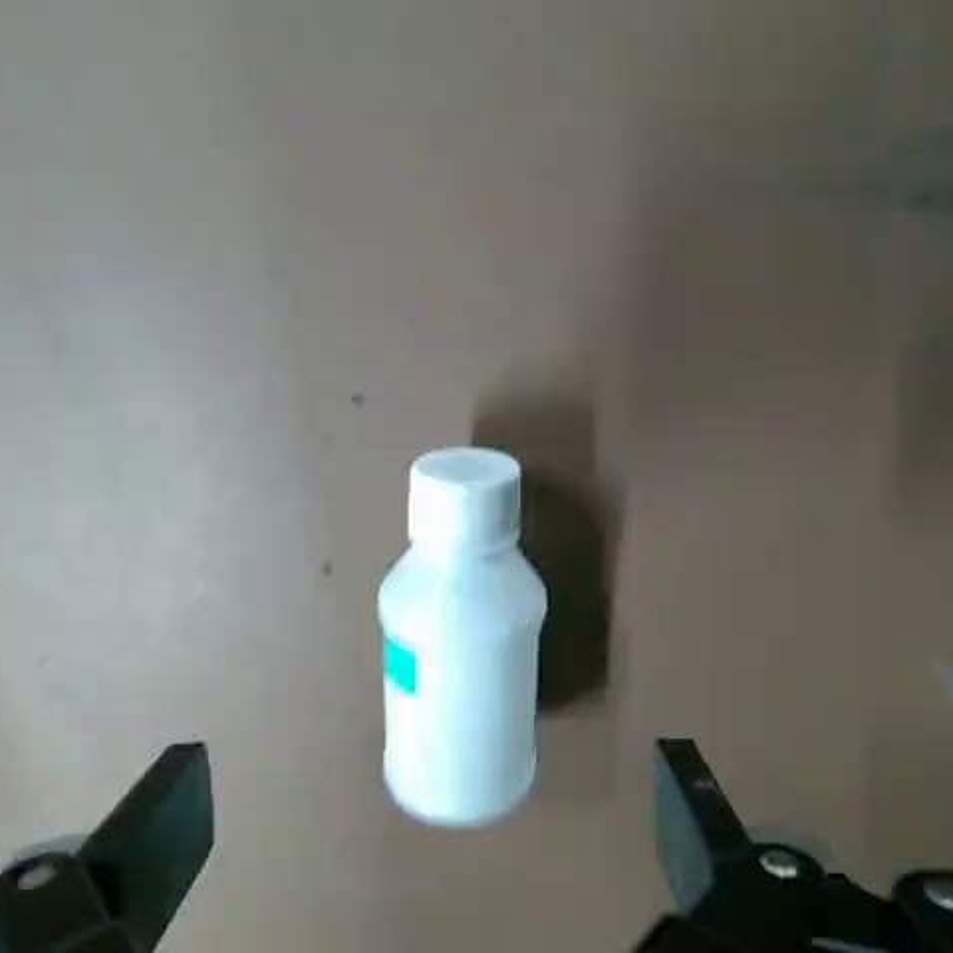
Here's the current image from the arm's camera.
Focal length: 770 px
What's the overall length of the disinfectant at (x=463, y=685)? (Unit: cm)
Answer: Around 10.5 centimetres.
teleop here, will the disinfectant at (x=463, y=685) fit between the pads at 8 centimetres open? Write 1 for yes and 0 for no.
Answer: 1
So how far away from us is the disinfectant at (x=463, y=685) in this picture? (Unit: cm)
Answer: Around 20.0 centimetres.
